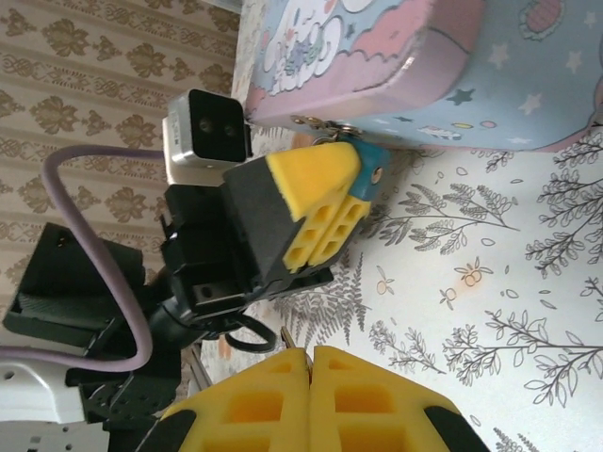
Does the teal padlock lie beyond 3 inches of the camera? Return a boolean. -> true
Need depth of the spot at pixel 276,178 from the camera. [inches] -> 6.4 inches
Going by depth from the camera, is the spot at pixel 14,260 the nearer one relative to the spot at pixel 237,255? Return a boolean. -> false
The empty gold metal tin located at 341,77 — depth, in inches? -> no empty gold metal tin in view
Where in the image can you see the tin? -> 452,76
